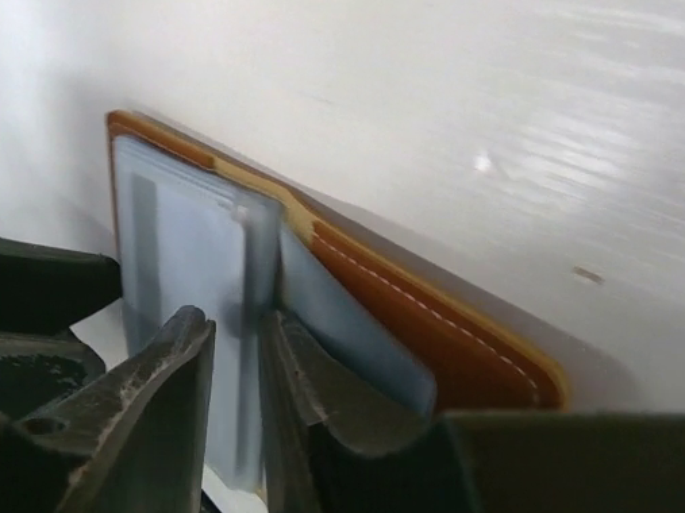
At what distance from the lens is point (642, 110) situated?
0.279 ft

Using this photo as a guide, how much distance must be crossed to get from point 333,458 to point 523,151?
6.0 centimetres

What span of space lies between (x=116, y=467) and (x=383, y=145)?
81 millimetres

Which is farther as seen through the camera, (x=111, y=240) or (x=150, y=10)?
(x=111, y=240)

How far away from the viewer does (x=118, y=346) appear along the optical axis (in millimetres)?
251

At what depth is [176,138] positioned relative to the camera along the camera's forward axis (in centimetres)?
16.5

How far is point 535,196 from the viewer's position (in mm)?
98

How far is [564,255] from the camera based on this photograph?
0.098m

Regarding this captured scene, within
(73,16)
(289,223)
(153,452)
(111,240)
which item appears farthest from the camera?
(111,240)

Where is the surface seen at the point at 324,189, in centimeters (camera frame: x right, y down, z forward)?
(-0.4, -1.5, 13.2)

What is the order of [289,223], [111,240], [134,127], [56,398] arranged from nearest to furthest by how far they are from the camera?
[289,223] < [56,398] < [134,127] < [111,240]

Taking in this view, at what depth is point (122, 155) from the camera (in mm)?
170

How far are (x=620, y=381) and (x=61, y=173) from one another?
0.239 metres

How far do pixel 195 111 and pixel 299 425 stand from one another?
0.347ft

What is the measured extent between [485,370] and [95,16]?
0.172m

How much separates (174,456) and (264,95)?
8.4 cm

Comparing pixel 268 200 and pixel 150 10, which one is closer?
pixel 268 200

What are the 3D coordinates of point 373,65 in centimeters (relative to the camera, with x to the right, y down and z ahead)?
(0.6, -3.7, 11.4)

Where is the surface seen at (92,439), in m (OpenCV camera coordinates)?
(-0.027, 0.020, 0.060)

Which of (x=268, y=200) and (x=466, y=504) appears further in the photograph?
(x=268, y=200)

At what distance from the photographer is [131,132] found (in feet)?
0.586

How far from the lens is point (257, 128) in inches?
5.65

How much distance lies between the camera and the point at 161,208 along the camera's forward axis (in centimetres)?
16.3
